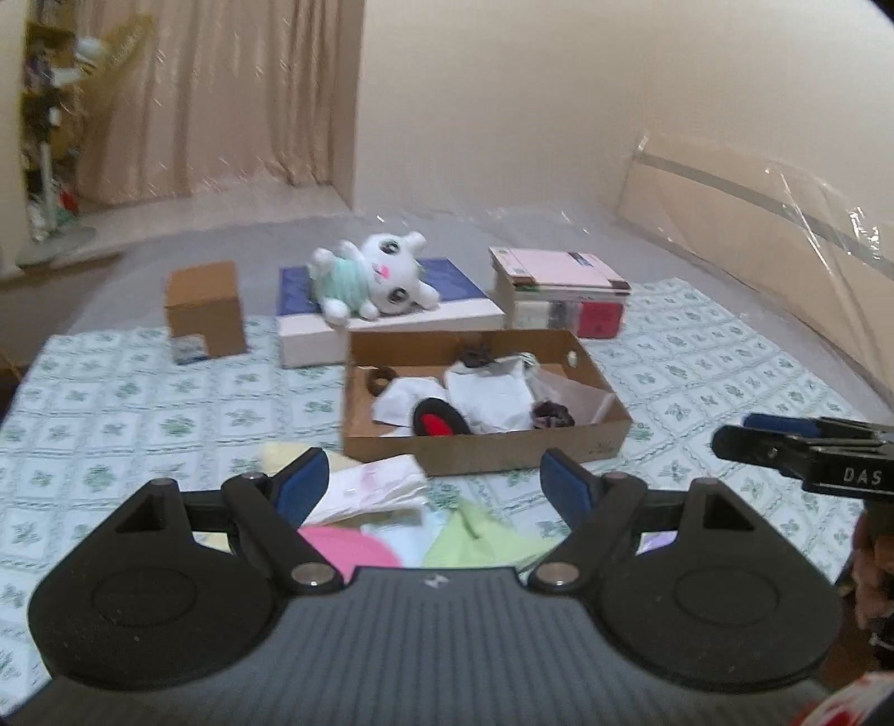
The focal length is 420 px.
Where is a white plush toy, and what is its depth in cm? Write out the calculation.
Pixel: (374, 281)
Opposite edges: (312, 288), (420, 268)
Size in the image = √((420 - 312)² + (288 - 268)²) = 110 px
Physical size ≈ 16.6 cm
Distance from the camera = focal length · physical size / size in the image = 420 · 16.6 / 110 = 63.4 cm
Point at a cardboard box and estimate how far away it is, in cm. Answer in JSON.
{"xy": [203, 308], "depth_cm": 54.8}
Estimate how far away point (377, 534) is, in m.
0.349
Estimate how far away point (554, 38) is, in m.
1.227
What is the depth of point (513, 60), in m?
1.243
